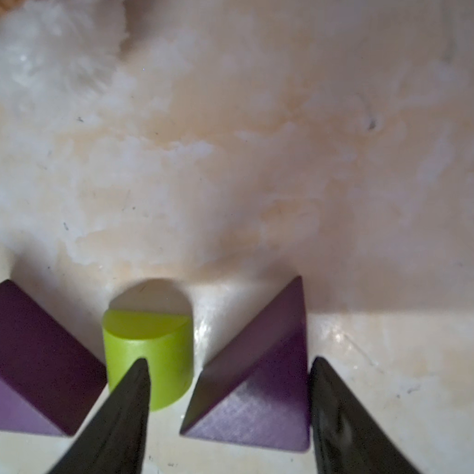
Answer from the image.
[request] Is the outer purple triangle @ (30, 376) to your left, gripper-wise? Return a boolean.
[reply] true
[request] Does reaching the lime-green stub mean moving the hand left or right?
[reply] left
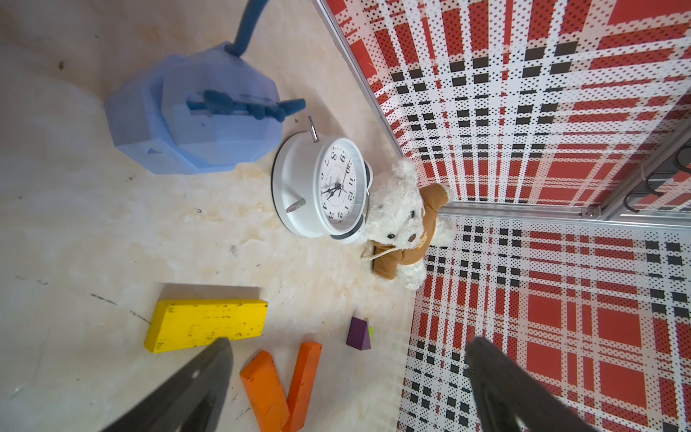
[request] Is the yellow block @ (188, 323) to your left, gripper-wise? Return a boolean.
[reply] true
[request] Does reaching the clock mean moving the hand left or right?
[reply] left
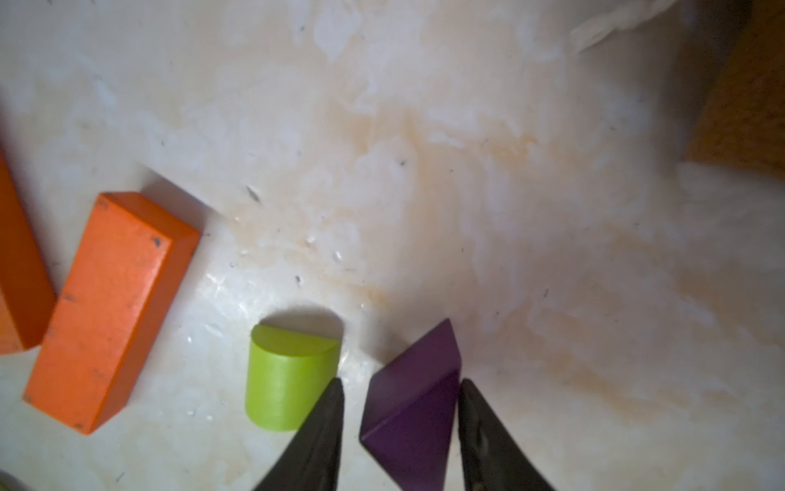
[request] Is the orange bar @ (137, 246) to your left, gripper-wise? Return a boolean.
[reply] true
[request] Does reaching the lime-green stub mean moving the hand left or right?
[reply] left
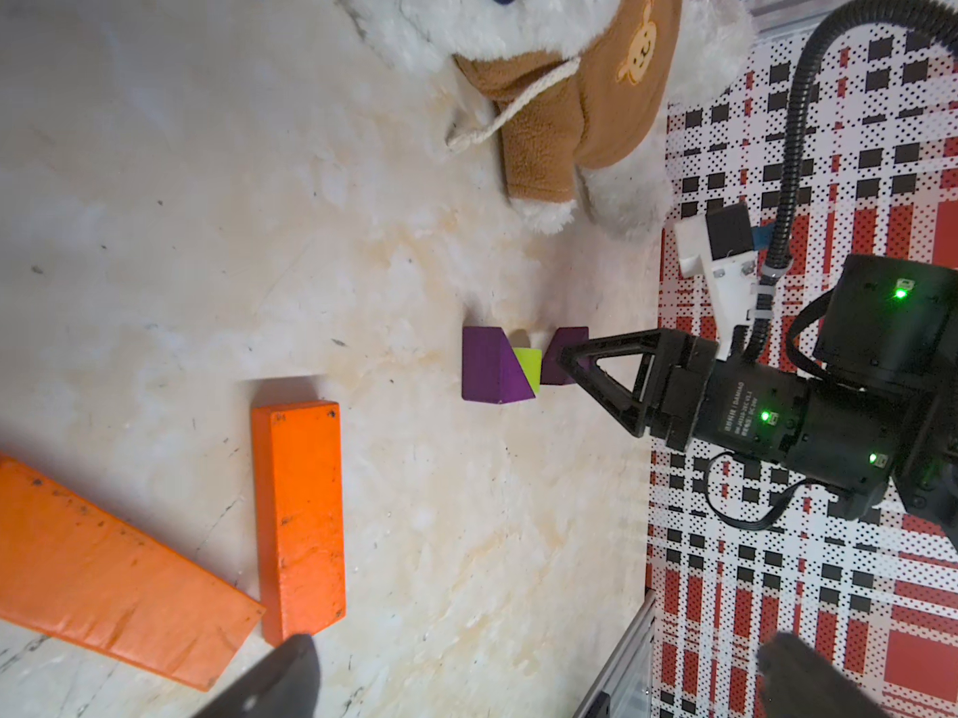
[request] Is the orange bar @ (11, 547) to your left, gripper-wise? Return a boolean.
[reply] true
